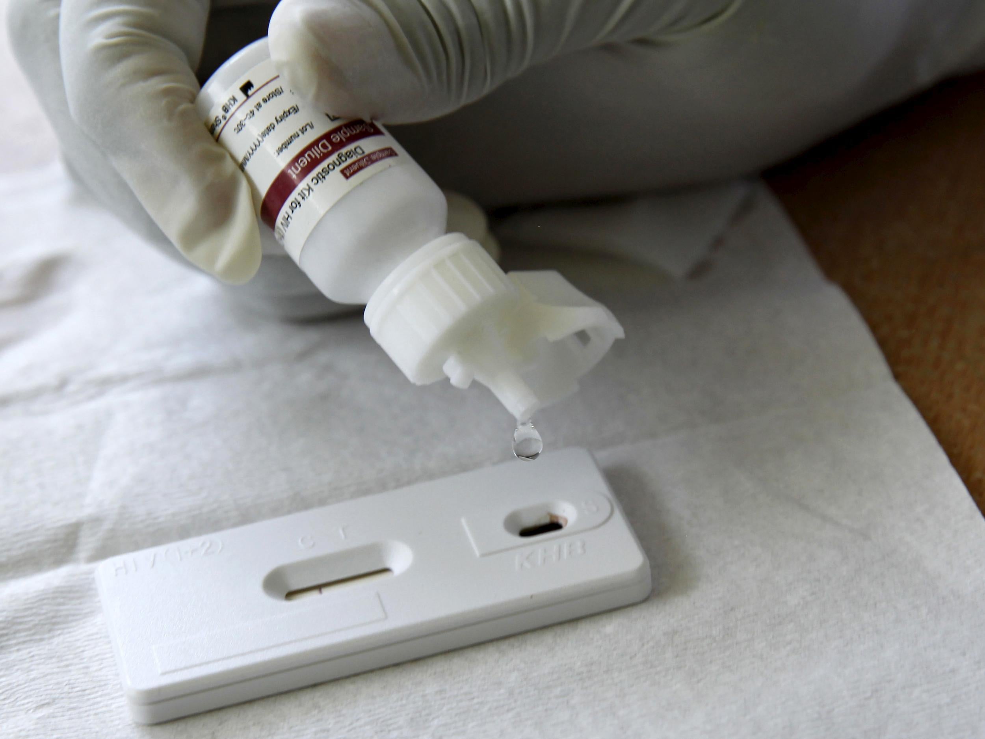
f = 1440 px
If you measured straight from the hiv rapid test cassette near [368, 583] to the white bottle cap near [489, 324] with a ruler, what would you get?
Answer:
It's about 4 cm.
Distance from point [366, 555] to the plastic dropper bottle near [397, 245]?
Answer:
~5 cm
What distance separates the white bottle cap from the camera?
Answer:
Looks like 18 cm.
Q: distance between point [681, 268] and point [523, 495]?
Answer:
roughly 7 cm
Would you say point [681, 268] or the plastic dropper bottle is farther from the camera?
Answer:
The more distant is point [681, 268].
Camera distance of the hiv rapid test cassette?
Answer:
The hiv rapid test cassette sits about 19 cm away.
From the camera, how far is point [523, 495]?
Answer:
20 cm from the camera.
